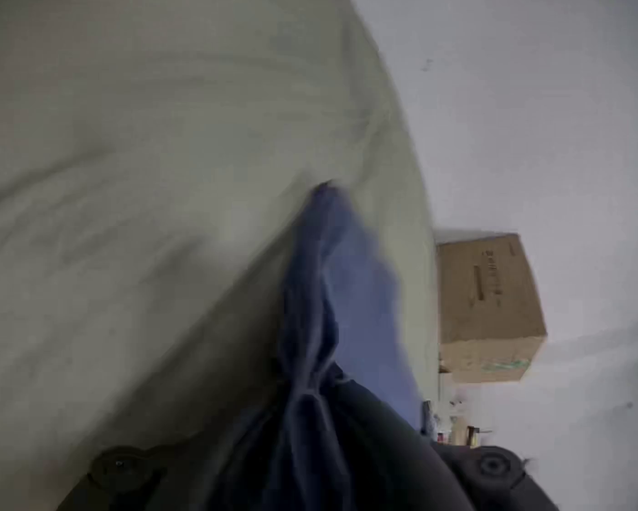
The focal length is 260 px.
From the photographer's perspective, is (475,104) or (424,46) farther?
(475,104)

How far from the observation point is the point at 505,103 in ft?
2.411

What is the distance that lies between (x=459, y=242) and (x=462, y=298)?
370mm

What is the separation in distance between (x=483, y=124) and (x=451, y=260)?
2.291 ft

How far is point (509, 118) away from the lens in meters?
0.769

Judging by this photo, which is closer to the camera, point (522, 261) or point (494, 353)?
point (494, 353)

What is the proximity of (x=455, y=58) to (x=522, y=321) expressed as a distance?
1069 mm

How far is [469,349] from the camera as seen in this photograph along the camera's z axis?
94.7 centimetres

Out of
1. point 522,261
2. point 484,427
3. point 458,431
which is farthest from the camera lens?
point 484,427

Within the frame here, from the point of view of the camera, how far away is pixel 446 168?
3.388ft

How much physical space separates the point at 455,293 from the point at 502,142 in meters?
0.716

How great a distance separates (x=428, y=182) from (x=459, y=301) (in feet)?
1.854

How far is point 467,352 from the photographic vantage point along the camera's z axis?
3.188 ft

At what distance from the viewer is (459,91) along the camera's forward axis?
0.774 m

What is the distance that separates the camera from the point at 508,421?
1.798 meters

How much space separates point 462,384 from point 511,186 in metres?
1.066

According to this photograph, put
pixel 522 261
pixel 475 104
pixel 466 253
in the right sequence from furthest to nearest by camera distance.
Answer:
pixel 466 253, pixel 522 261, pixel 475 104

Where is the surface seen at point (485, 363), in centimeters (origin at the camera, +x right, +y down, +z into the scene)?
(78.5, 49.9, 99.2)

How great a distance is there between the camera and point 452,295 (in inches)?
43.91

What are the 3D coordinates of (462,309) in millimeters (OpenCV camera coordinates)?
(646, 242, 1042)

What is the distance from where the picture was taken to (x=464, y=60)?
26.67 inches

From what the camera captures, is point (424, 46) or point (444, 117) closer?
point (424, 46)

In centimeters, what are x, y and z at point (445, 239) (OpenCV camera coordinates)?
(70.0, -8.6, 132.6)
